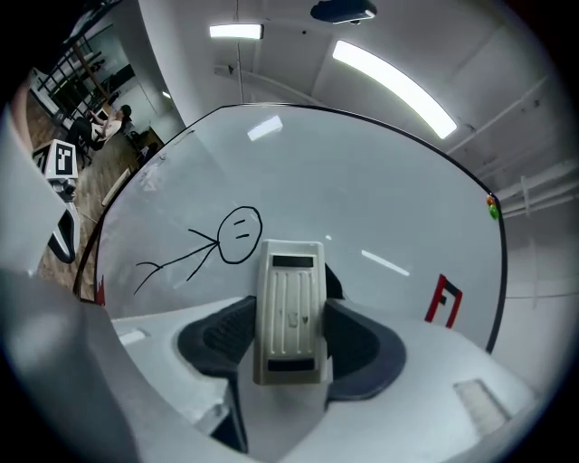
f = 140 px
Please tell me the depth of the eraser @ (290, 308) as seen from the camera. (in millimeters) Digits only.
89
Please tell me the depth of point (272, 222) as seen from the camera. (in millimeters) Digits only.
171
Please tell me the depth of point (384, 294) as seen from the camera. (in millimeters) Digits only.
117
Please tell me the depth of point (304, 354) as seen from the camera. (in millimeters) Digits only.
75
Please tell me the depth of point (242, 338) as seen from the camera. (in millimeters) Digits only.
71
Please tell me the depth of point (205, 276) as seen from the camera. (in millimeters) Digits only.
150
